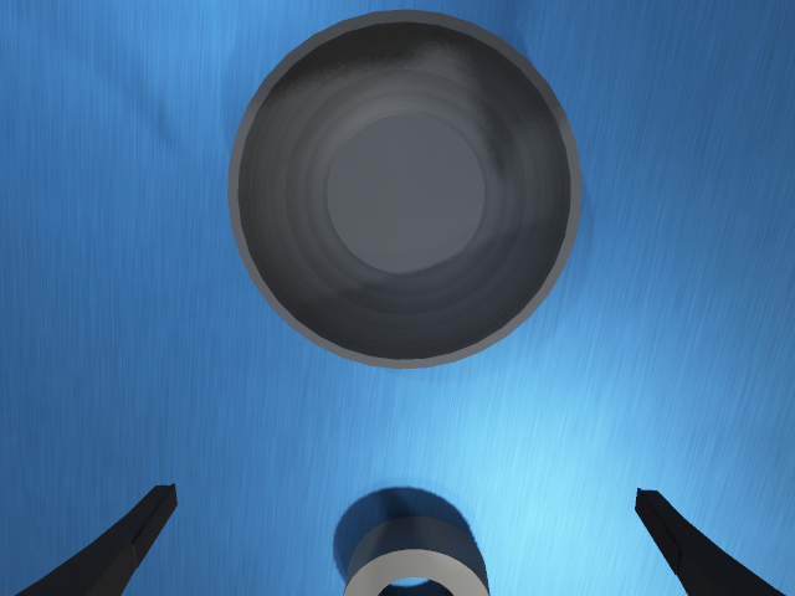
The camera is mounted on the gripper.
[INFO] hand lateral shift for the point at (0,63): 13.3 cm to the left
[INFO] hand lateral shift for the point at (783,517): 14.0 cm to the right
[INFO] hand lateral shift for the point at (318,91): 2.6 cm to the left
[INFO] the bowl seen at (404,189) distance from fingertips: 10.3 cm
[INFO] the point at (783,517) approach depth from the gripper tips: 8.3 cm
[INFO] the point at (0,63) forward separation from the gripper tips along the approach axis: 9.7 cm
